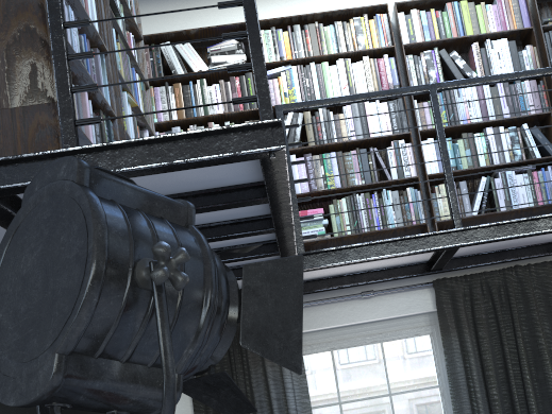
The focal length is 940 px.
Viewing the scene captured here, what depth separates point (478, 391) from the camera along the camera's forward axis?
5.55 m

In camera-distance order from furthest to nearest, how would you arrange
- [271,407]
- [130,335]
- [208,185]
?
[271,407], [208,185], [130,335]

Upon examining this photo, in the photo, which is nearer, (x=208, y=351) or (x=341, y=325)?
(x=208, y=351)

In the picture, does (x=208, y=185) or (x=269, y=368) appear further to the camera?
(x=269, y=368)

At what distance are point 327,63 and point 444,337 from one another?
1.85 m

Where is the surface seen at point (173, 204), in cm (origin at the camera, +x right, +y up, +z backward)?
(-16, 0, -157)

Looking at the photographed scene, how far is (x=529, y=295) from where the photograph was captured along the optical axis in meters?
5.68

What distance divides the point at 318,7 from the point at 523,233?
2.24m

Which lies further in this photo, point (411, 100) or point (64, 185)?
point (411, 100)

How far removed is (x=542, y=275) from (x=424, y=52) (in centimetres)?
159

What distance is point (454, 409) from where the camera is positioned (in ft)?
18.4

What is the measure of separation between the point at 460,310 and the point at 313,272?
37.3 inches

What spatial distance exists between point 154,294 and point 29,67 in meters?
1.76

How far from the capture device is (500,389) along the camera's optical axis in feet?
18.4

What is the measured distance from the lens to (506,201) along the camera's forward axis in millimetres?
5674

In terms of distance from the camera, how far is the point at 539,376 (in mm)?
5582

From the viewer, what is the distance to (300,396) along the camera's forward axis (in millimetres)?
5604

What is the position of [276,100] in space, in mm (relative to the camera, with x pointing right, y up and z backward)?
(5, 660, -5885)

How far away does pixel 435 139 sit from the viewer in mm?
5861

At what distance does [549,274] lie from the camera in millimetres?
5716

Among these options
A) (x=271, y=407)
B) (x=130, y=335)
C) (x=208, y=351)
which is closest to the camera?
(x=130, y=335)

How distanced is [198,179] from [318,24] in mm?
2974

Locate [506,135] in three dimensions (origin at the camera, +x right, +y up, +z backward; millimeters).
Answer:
(1433, 448, -5761)
